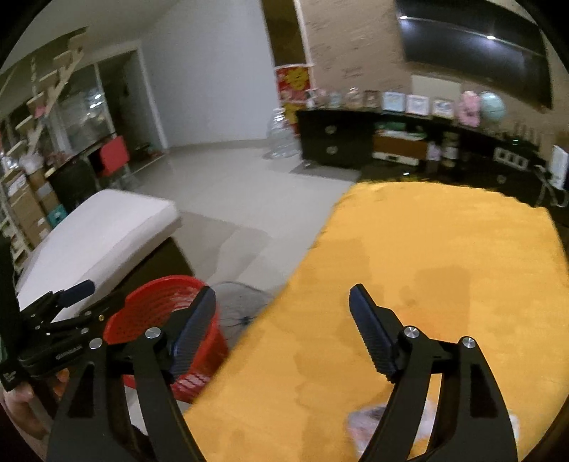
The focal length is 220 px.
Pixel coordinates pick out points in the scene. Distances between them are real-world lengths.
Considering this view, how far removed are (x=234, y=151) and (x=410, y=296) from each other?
7.568ft

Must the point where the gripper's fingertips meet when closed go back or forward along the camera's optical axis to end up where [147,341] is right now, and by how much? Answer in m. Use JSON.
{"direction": "back", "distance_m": 0.065}

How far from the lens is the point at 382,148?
1.191 metres

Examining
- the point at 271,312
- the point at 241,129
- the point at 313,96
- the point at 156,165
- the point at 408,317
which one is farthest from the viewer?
the point at 156,165

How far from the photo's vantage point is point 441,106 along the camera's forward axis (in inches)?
32.84

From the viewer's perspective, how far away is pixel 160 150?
3263 millimetres

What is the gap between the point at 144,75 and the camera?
90.75 inches

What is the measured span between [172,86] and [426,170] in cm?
318.1

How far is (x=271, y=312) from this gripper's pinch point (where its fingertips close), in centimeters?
15.6

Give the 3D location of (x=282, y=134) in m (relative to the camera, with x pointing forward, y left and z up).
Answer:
(1.730, 0.007, 0.844)

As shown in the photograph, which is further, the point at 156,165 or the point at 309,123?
the point at 156,165

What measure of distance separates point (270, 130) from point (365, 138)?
2.881 feet

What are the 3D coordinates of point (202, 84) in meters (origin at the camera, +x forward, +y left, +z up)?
(2.029, 0.957, 1.769)

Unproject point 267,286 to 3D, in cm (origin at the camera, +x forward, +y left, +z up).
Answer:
(80.1, 5.7, -19.9)

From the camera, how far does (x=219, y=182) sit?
165.9 centimetres

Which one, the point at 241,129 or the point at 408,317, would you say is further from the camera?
the point at 241,129

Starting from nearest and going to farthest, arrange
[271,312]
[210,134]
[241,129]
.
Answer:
[271,312] → [241,129] → [210,134]

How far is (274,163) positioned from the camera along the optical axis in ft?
5.730

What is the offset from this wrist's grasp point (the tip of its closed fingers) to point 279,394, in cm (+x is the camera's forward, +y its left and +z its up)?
(5.6, 0.5, -13.3)

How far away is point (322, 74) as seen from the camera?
55.03 inches

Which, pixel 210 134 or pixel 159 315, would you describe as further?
pixel 210 134

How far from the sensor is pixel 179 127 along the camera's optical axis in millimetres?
2723

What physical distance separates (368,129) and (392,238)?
1079 mm

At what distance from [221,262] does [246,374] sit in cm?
77.3

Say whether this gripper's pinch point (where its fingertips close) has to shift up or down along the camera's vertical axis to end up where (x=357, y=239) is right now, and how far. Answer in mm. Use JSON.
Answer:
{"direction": "up", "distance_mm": 26}

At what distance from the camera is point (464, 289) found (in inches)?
9.01

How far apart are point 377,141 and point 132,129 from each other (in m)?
4.635
